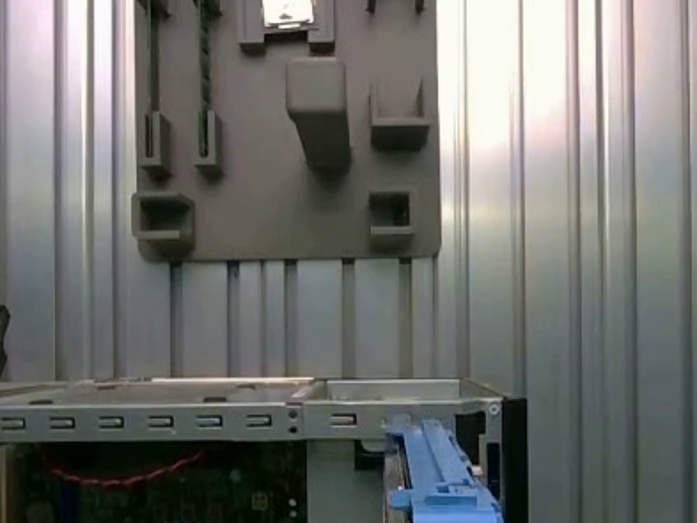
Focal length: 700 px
Q1. In the actual world, the spot at (293, 275) is how far from the spot at (502, 192)?
A1. approximately 16 centimeters

Q2. Which one is less deep in the scene, the spot at (247, 419) or the spot at (297, 25)?
A2. the spot at (247, 419)

Q3. How far from the camera would you say the spot at (502, 192) is?
A3. approximately 49 centimeters

Q4. What depth does the camera see the spot at (499, 172) at?
A4. approximately 49 centimeters

Q5. Can you tell how far the spot at (600, 188) is from the camera?
A5. approximately 49 centimeters

Q6. What's the spatial distance between the spot at (499, 172) and the spot at (247, 419)?
A6. approximately 27 centimeters

Q7. camera to the spot at (651, 392) distance pls
A7. approximately 48 centimeters

Q8. Compute the depth of the spot at (293, 275) in camera coordinates.
A8. approximately 49 centimeters

